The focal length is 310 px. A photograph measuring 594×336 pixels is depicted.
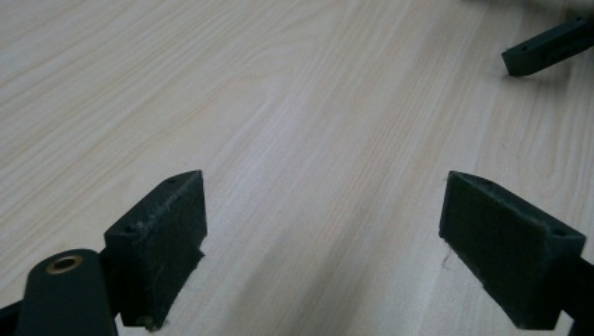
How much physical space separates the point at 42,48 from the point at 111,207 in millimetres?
139

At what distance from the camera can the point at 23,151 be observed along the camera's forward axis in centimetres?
16.1

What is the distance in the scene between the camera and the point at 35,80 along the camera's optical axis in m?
0.19

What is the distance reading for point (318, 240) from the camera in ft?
0.47

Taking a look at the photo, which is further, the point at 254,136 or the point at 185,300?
the point at 254,136

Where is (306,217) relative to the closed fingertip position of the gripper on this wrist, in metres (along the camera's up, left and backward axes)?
(-0.017, 0.005, -0.036)

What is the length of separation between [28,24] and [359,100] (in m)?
0.24

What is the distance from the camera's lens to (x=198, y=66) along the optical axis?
199 millimetres

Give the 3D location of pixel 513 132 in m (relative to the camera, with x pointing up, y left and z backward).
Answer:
(0.022, -0.132, -0.184)

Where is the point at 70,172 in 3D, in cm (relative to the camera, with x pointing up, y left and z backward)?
(-0.2, 11.7, -15.6)

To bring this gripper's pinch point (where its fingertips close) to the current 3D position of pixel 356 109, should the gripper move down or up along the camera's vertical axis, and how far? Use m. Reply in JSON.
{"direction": "up", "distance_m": 0.043}

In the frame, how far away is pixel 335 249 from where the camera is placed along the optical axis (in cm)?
14.2

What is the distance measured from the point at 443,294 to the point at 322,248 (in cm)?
5.7

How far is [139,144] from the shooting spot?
0.17 meters

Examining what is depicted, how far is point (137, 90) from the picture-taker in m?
0.19

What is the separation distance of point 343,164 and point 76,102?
0.16 meters

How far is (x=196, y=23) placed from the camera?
8.78 inches

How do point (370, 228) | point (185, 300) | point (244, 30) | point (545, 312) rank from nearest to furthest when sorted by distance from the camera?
point (545, 312) → point (185, 300) → point (370, 228) → point (244, 30)

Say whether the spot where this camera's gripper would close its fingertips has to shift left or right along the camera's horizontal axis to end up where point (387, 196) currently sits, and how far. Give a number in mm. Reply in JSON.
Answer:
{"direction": "right", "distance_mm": 37}

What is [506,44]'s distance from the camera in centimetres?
22.9

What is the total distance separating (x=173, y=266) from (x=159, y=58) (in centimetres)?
17.2

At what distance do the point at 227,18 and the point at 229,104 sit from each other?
0.279 feet

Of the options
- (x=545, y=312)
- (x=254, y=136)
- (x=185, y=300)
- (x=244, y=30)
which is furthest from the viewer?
(x=244, y=30)

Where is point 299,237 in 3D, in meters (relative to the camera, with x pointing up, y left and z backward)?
(-0.033, -0.001, -0.145)

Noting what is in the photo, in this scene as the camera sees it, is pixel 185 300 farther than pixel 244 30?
No

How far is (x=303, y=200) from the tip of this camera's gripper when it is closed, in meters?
0.04

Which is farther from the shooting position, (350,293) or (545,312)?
(350,293)
